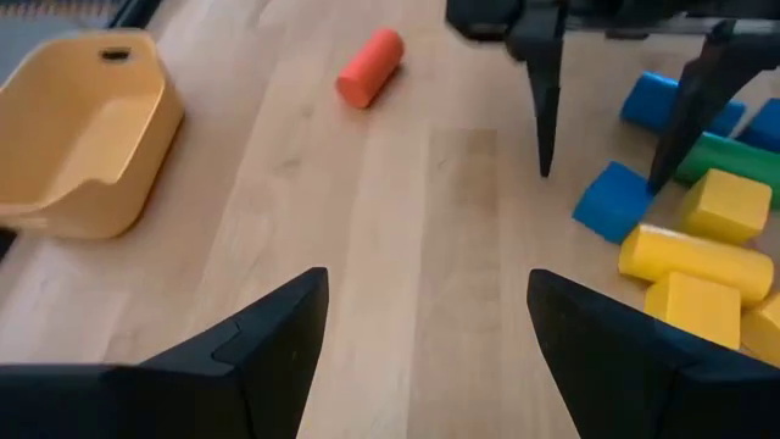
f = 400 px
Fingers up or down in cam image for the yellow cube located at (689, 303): down
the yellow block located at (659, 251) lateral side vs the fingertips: right
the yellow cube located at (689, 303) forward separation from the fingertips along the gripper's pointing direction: 6.4 centimeters
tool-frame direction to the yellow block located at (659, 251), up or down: down
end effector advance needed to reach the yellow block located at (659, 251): 8.9 centimeters
